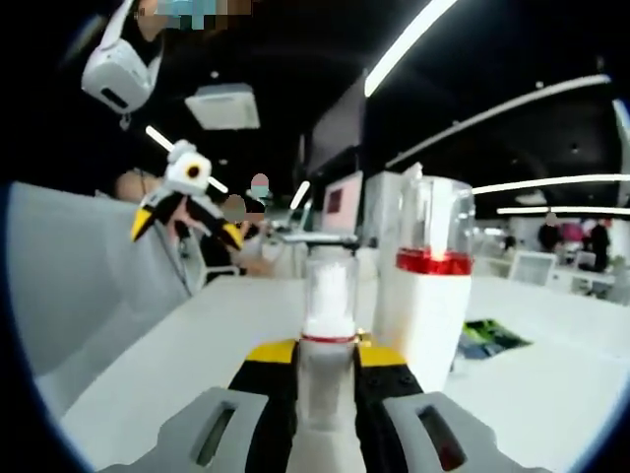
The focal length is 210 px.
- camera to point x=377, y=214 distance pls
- 442.8cm
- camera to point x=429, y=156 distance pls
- 368.5cm
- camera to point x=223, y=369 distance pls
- 15.6cm
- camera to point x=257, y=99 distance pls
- 232.6cm
